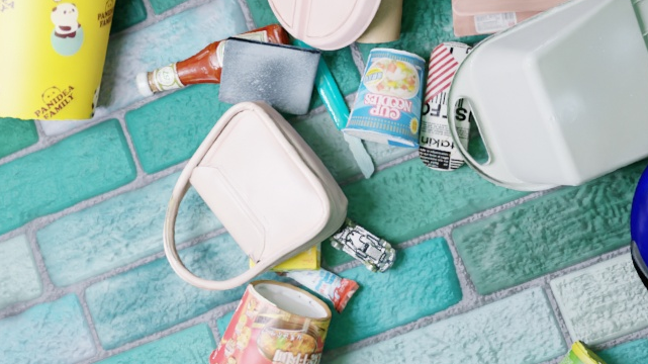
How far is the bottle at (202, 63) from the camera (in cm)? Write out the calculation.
Opposite edges: (141, 94), (285, 31)
True size ≈ 20.6 cm
Apparent size = √((285 - 141)² + (94 - 31)²) = 157 px
Focal length ≈ 930 px
Depth = focal length × true size / apparent size = 930 × 20.6 / 157 = 122.0 cm
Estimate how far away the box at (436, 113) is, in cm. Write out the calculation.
Opposite edges: (454, 42), (442, 170)
True size ≈ 16.1 cm
Apparent size = √((454 - 442)² + (170 - 42)²) = 129 px
Depth = focal length × true size / apparent size = 930 × 16.1 / 129 = 116.1 cm
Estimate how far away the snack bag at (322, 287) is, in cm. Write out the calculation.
Opposite edges: (279, 273), (340, 312)
True size ≈ 9.3 cm
Apparent size = √((340 - 279)² + (312 - 273)²) = 72 px
Depth = focal length × true size / apparent size = 930 × 9.3 / 72 = 120.1 cm
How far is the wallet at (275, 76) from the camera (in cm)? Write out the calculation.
Opposite edges: (222, 67), (314, 83)
True size ≈ 11.9 cm
Apparent size = √((314 - 222)² + (83 - 67)²) = 93 px
Depth = focal length × true size / apparent size = 930 × 11.9 / 93 = 119.0 cm
